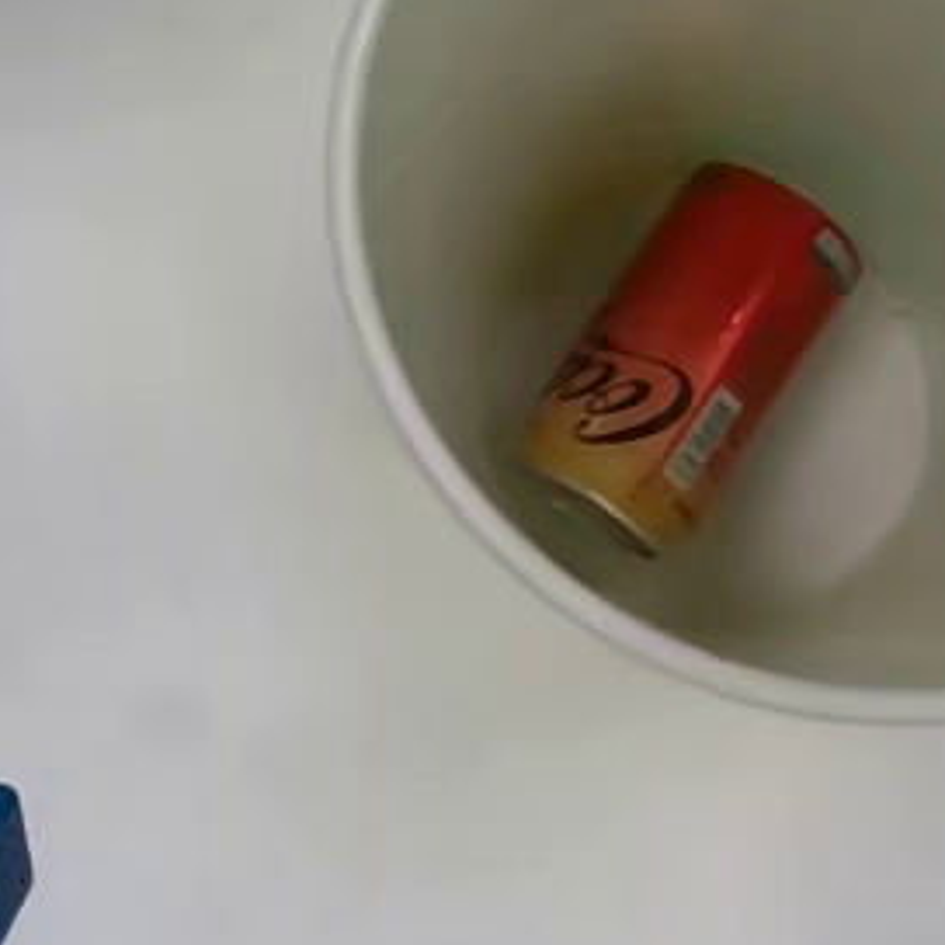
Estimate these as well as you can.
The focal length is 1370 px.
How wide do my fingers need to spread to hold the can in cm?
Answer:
6.3cm
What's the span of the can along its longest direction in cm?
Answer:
12.2cm
